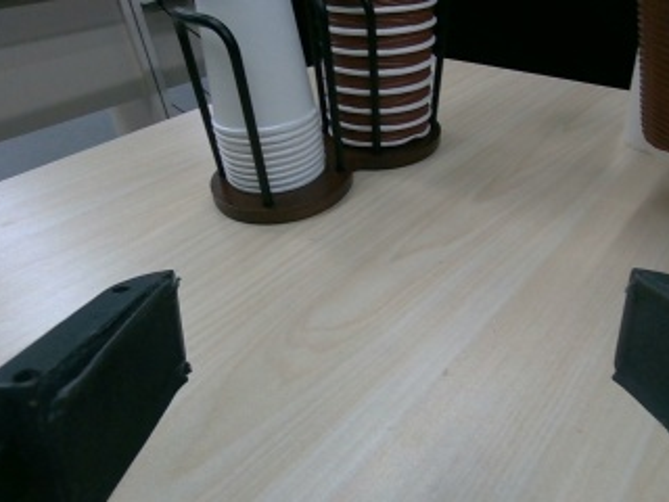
The depth offset of point (419, 252) relative to point (481, 400) is 83 mm.
Relative to the camera, point (316, 302) sits at a depth of 250 mm.
The distance from the camera to point (65, 233) is 330 mm.
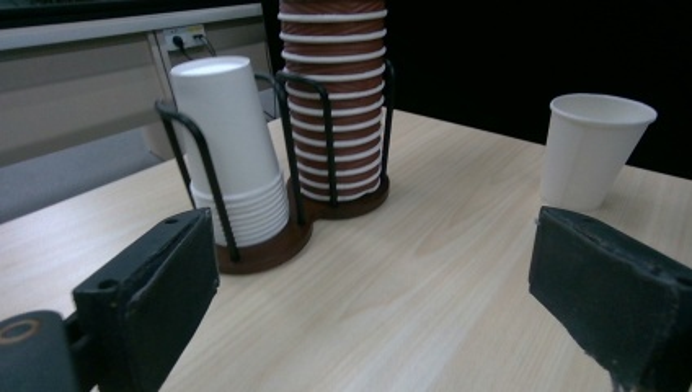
The depth offset of point (338, 105) relative to point (255, 340) is 58 mm.
Relative to the camera, point (371, 369) sits at a depth of 208 mm.
The distance from the camera to point (594, 329) is 73 mm.
